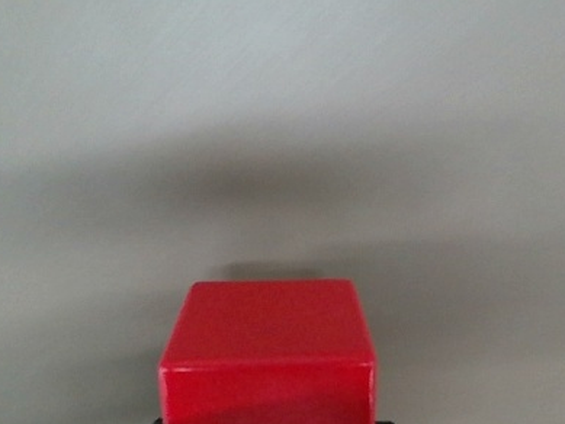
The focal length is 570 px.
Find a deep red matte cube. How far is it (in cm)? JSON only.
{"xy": [267, 368], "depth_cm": 12.8}
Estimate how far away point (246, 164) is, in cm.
20.0
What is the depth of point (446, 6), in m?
0.190
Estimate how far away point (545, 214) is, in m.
0.214
